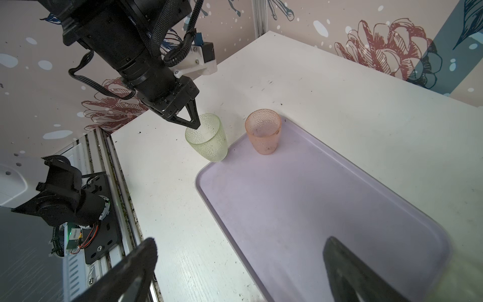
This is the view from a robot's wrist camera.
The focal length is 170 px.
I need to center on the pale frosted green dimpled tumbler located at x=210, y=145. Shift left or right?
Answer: Left, I think.
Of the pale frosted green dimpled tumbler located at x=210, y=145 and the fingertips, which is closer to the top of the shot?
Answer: The pale frosted green dimpled tumbler located at x=210, y=145 is closer to the top edge than the fingertips.
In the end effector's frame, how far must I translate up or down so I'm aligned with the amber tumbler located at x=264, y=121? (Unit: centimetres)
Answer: Move the gripper 3.4 cm down.
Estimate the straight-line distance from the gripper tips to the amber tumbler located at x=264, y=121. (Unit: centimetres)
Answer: My estimate: 31.2 cm.
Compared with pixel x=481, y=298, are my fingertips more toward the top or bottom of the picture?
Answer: The fingertips are closer to the top edge than pixel x=481, y=298.
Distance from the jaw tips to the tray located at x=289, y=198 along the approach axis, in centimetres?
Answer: It's 19.4 cm.
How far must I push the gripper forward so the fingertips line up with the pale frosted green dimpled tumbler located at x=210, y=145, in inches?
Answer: 8.6 in ahead.
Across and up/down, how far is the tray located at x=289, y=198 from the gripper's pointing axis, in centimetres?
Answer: Shift 9.8 cm right and 14.6 cm down.
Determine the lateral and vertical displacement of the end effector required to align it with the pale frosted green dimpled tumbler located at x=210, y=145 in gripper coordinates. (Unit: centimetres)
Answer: Move 5.2 cm left and 4.8 cm down.
